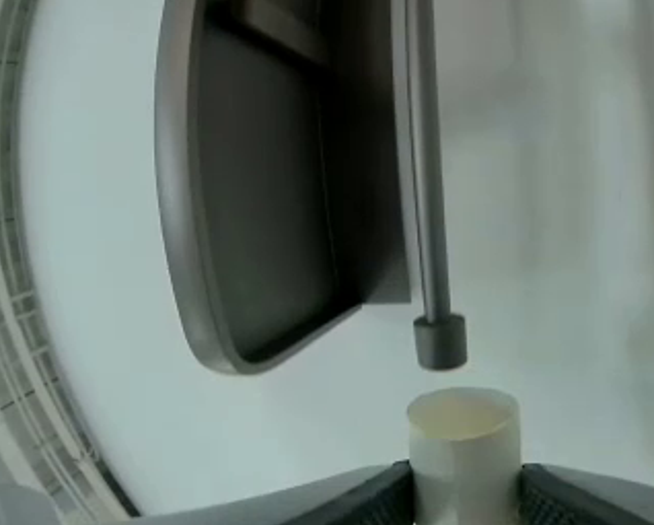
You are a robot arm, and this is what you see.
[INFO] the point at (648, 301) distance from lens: 11 centimeters.
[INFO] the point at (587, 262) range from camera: 13 centimeters.
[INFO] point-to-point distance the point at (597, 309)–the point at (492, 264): 7 centimeters.
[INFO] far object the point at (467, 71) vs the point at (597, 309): The point at (467, 71).
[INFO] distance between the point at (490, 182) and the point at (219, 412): 34 centimeters.
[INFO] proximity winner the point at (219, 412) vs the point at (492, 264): The point at (492, 264).
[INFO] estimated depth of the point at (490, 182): 16 centimeters.
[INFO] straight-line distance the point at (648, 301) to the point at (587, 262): 4 centimeters.
